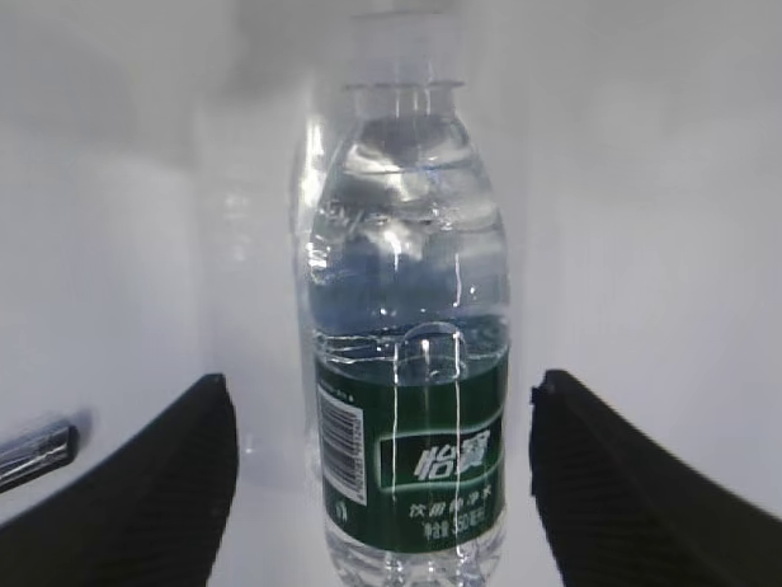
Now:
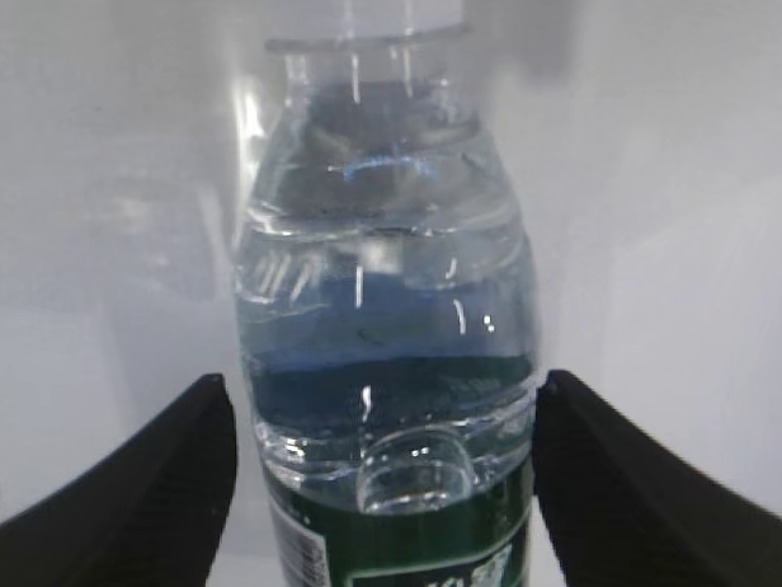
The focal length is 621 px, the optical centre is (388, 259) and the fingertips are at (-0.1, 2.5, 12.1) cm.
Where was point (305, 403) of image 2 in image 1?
[354, 312]
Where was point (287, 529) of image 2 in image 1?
[333, 411]
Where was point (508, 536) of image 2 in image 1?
[487, 422]
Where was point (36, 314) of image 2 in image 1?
[151, 271]
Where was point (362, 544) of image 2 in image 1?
[387, 411]
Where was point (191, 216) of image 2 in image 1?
[271, 208]
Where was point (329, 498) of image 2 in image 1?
[367, 375]
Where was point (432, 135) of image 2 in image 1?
[442, 151]
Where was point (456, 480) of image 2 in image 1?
[452, 366]
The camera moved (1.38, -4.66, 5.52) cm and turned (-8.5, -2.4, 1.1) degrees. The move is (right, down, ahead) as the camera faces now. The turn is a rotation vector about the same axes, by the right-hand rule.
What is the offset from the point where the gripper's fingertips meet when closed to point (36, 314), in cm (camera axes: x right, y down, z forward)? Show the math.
In image 1: (151, 271)
Lens distortion: small
With the camera's turn undone = (151, 271) rotated by (8.5, 2.4, -1.1) degrees = (178, 183)
Parallax in x = 178 - 36 = 142 px
Pixels from centre = 178 - 388 = -210 px
Depth = (focal length · move right - pixels from centre · move ahead) / parallax = (621 · 1.38 - (-210) · 5.52) / 142 = (856.98 - (-1159.2)) / 142 = 2016.18 / 142 = 14.2 cm
Right of the camera = (x - centre x) · depth / focal length = (36 - 388) · 14.2 / 621 = -8.0 cm
Down from the camera = (y - centre y) · depth / focal length = (314 - 259) · 14.2 / 621 = 1.3 cm
From the fingertips = (right, down, depth) - fingertips = (-8.0, 1.3, 14.2) - (-0.1, 2.5, 12.1) = (-7.9, -1.2, 2.1) cm
Between the fingers? no
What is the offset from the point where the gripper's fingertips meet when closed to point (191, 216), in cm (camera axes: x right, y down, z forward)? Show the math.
In image 1: (271, 208)
Lens distortion: small
With the camera's turn undone = (271, 208) rotated by (8.5, 2.4, -1.1) degrees = (294, 116)
Parallax in x = 294 - 191 = 103 px
Pixels from centre = 294 - 388 = -94 px
Depth = (focal length · move right - pixels from centre · move ahead) / parallax = (621 · 1.38 - (-94) · 5.52) / 103 = (856.98 - (-518.88)) / 103 = 1375.86 / 103 = 13.4 cm
Right of the camera = (x - centre x) · depth / focal length = (191 - 388) · 13.4 / 621 = -4.3 cm
Down from the camera = (y - centre y) · depth / focal length = (216 - 259) · 13.4 / 621 = -0.9 cm
From the fingertips = (right, down, depth) - fingertips = (-4.3, -0.9, 13.4) - (-0.1, 2.5, 12.1) = (-4.2, -3.4, 1.3) cm
Between the fingers? no
